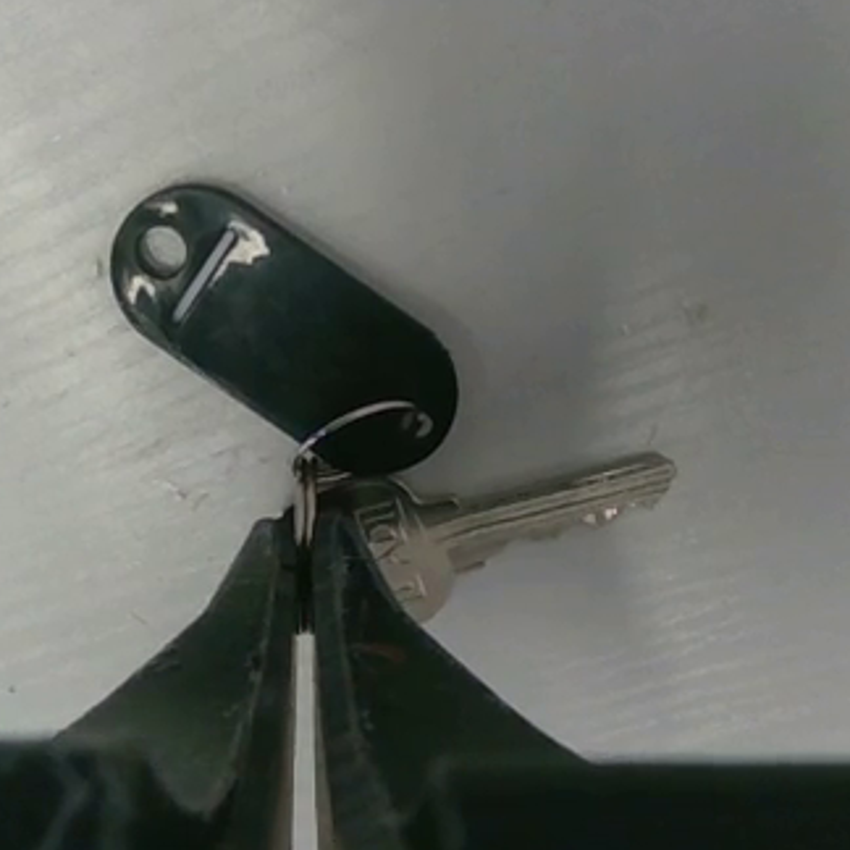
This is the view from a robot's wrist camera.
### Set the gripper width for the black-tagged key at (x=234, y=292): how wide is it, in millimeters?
It's about 21 millimeters across.

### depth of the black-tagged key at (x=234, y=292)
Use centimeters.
Approximately 14.1 centimeters.

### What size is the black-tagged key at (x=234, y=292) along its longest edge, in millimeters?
It's about 48 millimeters long.

